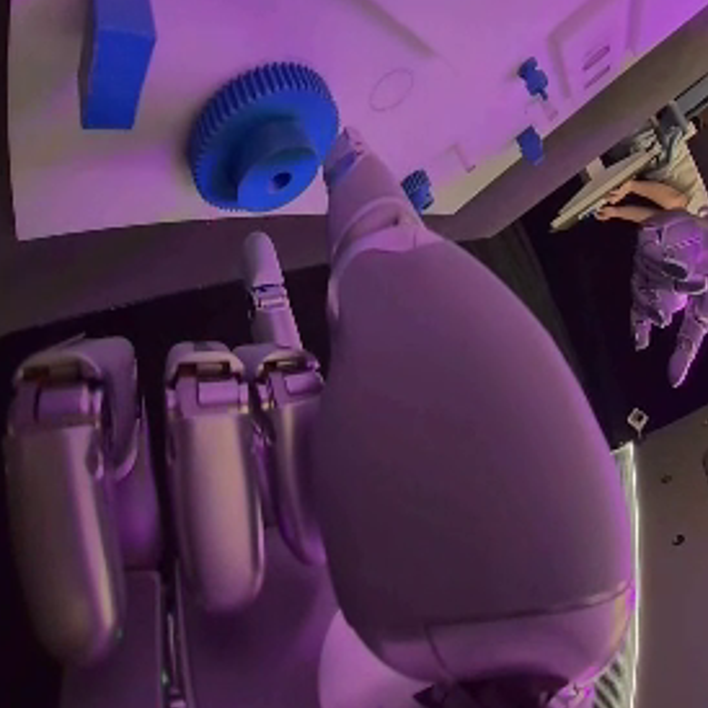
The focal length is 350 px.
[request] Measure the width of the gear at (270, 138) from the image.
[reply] 5.4 cm
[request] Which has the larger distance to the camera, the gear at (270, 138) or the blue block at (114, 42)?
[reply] the gear
